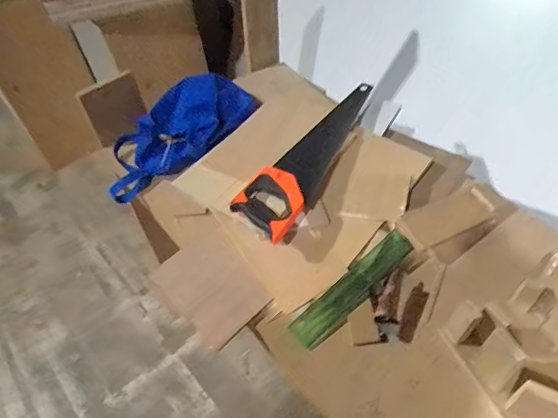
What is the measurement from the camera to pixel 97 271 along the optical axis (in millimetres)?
1594

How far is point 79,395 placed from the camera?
143.5 cm

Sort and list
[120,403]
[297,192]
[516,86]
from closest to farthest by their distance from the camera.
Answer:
[297,192] < [516,86] < [120,403]

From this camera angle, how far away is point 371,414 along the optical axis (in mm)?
597

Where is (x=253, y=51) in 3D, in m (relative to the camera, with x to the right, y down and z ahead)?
(-0.061, -0.373, 1.017)

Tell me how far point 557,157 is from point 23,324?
177.7 cm

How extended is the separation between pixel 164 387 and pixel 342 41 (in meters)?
1.208

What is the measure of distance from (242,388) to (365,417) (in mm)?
831

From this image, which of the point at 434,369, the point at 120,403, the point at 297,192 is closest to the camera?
the point at 434,369

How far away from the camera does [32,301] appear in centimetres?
152.3

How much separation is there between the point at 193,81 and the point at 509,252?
67.0 centimetres

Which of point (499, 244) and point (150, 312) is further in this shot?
point (150, 312)

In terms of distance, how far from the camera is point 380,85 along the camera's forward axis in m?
1.219

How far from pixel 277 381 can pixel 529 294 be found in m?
0.896

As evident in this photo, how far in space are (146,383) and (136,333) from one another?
18.4 cm

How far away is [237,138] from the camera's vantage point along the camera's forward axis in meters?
0.830

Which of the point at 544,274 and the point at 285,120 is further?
the point at 285,120

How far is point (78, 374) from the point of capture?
4.783 ft

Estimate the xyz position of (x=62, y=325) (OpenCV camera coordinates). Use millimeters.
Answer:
(-762, 408, 1502)

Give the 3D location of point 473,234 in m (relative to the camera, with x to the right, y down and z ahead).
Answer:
(0.340, 0.044, 0.746)

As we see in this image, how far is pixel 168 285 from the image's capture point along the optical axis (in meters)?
0.712

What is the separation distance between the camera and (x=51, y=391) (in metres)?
1.461

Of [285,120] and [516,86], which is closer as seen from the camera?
[285,120]
